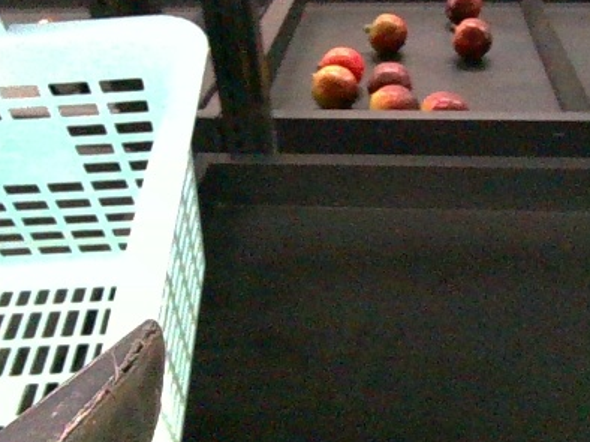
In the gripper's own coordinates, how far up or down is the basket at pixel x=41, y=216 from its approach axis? The TCP, moving up or down in the tool frame to center on the basket at pixel x=41, y=216, needs to go 5.9 inches down.
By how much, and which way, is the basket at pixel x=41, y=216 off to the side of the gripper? In the left-right direction, the basket is displaced from the claw by 9.5 inches to the left.
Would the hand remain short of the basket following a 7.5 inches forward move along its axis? Yes.
